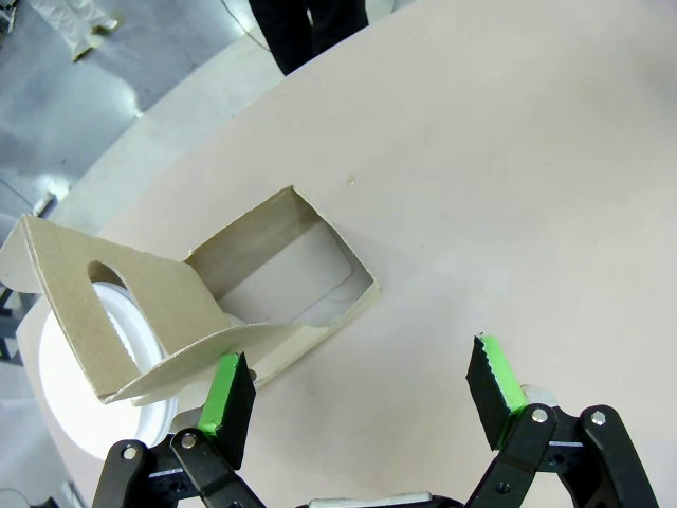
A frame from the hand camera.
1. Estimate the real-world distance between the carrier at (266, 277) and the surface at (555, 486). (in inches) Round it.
Approximately 12 in.
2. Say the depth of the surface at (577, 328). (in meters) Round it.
Its depth is about 0.27 m.
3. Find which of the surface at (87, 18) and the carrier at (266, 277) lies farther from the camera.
The surface at (87, 18) is deeper.
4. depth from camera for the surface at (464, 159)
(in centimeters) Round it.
32 cm or so.
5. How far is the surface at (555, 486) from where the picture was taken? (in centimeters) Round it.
25 cm, roughly.
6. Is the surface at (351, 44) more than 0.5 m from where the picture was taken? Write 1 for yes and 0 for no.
0
